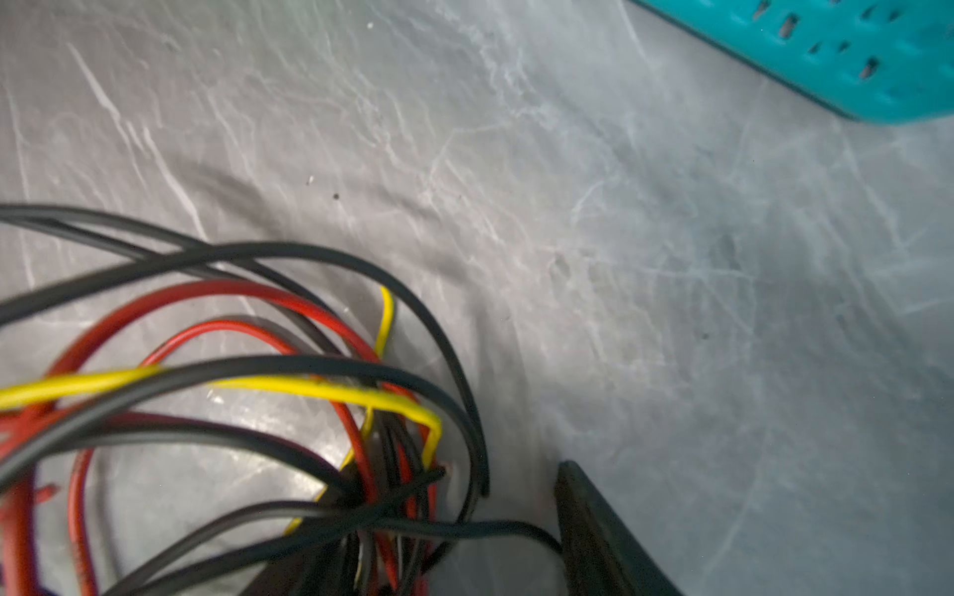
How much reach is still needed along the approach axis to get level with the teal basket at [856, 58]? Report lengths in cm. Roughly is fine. 4
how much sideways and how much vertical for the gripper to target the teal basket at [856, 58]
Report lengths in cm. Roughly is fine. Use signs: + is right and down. [+10, -10]
